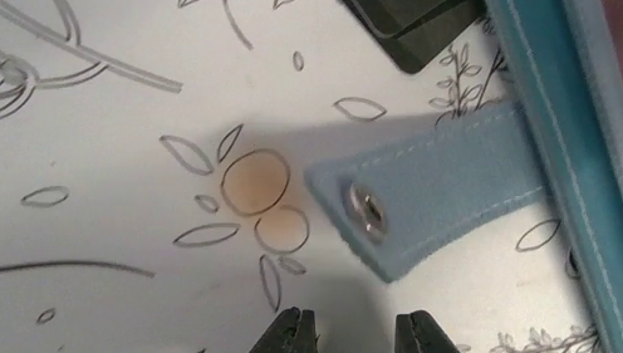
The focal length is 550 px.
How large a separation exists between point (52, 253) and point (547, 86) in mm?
93

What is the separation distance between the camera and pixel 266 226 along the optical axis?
101 millimetres

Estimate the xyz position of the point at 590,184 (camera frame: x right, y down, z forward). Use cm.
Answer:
(5.4, 0.1, 10.2)

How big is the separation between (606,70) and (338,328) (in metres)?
0.069

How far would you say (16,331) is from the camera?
9.4cm

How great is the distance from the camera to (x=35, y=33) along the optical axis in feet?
0.310

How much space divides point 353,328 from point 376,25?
0.058m

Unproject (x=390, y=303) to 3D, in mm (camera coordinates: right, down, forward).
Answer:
(15, 24, 104)

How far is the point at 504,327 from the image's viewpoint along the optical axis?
108 millimetres

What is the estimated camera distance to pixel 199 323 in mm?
98

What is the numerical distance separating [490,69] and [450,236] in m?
0.035

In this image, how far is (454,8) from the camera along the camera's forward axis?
10.7 centimetres

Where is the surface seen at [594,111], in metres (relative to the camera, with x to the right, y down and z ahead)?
(0.055, -0.013, 0.101)

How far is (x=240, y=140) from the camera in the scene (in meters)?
0.100

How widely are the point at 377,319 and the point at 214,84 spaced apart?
0.053 meters

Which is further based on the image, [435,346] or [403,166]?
[403,166]

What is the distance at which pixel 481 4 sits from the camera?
10.8 centimetres

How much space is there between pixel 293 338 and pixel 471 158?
49 mm

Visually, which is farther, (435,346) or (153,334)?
(153,334)

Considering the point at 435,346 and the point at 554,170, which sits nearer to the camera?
the point at 435,346

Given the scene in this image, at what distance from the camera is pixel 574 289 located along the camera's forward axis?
0.364 feet
